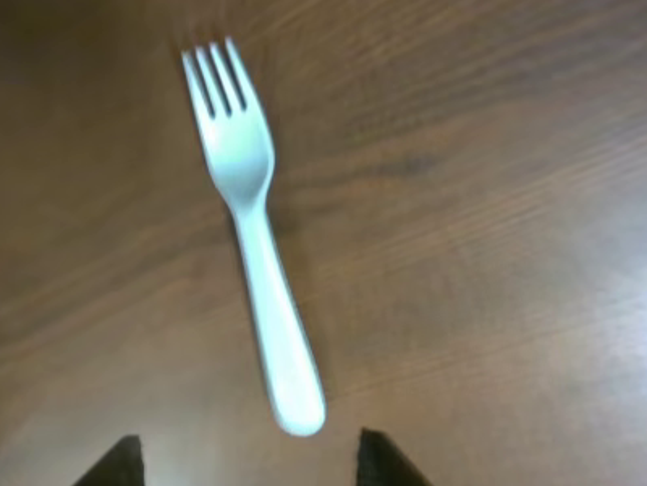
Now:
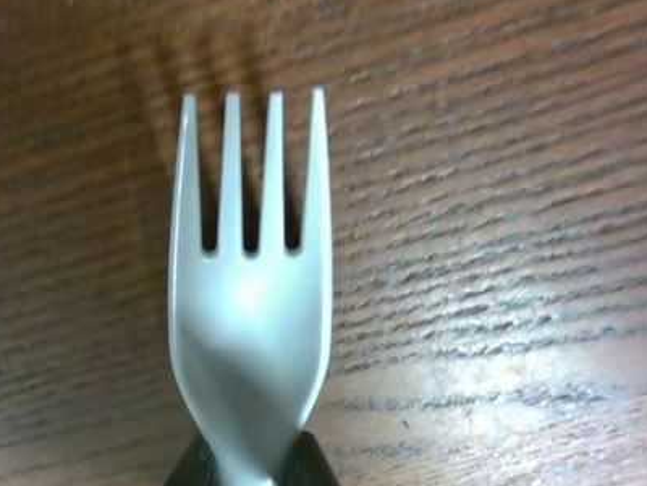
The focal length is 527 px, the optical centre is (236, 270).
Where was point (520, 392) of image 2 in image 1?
[382, 166]
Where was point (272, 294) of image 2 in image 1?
[243, 129]
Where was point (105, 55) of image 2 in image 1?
[166, 46]
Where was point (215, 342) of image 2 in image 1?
[223, 155]
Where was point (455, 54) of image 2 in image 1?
[299, 9]
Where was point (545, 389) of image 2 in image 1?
[395, 162]
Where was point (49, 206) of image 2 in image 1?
[156, 111]
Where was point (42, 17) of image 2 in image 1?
[143, 37]
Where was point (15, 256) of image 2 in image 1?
[147, 135]
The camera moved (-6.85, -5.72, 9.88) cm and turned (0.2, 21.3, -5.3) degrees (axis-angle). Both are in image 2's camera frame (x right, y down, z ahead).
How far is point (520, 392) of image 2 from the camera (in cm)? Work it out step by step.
Match in image 1: (382, 166)
Lens distortion: small
Without the rotation = (382, 166) rotated by (-0.2, -21.3, 5.3) degrees = (191, 176)
Parallax in x = 191 − 520 = -329 px
Pixels from centre = 191 − 236 = -45 px
Depth = (focal length × move right − pixels from centre × move ahead) / parallax = (527 × (-6.85) − (-45) × 9.88) / (-329) = (-3609.95 − (-444.6)) / (-329) = -3165.35 / (-329) = 9.6 cm
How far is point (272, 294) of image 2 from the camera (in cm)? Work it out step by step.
Match in image 1: (243, 129)
Lens distortion: small
Without the rotation = (243, 129) rotated by (-0.2, -21.3, 5.3) degrees = (53, 114)
Parallax in x = 53 − 272 = -219 px
Pixels from centre = 53 − 236 = -183 px
Depth = (focal length × move right − pixels from centre × move ahead) / parallax = (527 × (-6.85) − (-183) × 9.88) / (-219) = (-3609.95 − (-1808.04)) / (-219) = -1801.91 / (-219) = 8.2 cm
